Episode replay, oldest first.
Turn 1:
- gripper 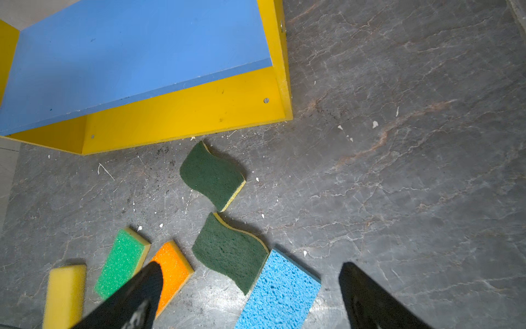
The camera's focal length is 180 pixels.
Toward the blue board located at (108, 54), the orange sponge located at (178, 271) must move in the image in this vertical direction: up.
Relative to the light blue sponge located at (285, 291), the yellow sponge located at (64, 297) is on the left in the image.
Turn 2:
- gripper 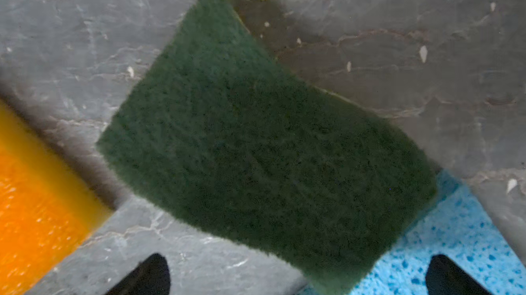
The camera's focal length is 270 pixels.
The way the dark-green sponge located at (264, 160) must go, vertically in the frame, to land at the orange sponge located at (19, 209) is down.
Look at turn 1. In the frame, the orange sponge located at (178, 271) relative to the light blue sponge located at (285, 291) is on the left.
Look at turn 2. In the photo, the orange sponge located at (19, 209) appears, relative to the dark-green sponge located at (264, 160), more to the left.
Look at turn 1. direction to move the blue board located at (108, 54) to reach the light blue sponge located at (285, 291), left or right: right
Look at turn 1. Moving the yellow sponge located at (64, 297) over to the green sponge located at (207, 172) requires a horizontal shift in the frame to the right.
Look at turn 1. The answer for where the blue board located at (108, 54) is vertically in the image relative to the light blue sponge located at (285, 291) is up.
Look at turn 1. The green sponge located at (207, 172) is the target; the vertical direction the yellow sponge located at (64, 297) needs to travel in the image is up.
